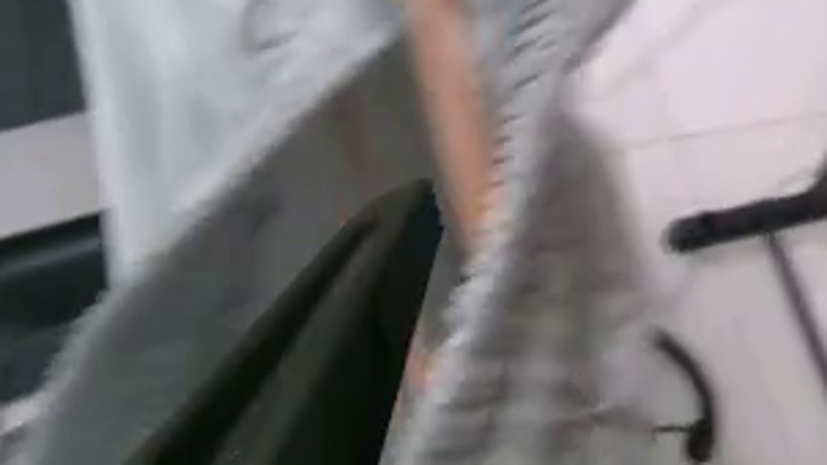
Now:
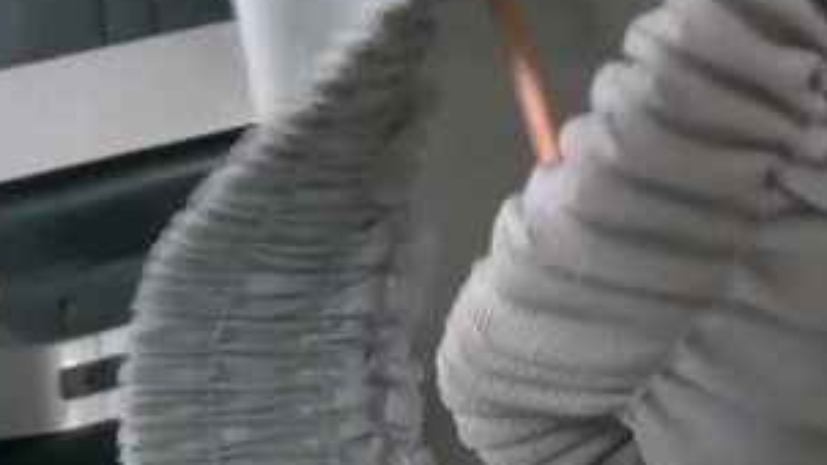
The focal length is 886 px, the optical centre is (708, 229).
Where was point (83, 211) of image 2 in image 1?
[29, 277]
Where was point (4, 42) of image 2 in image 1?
out of view
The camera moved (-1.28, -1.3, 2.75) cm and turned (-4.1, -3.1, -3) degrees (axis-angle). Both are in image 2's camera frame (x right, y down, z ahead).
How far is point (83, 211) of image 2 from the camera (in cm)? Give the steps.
Same point in image 1: (29, 277)
Lens distortion: too large to triangulate
Estimated depth ≈ 33.5 cm
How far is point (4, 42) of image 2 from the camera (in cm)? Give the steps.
Same point in image 1: out of view, so can't triangulate
Estimated depth ≈ 34.6 cm
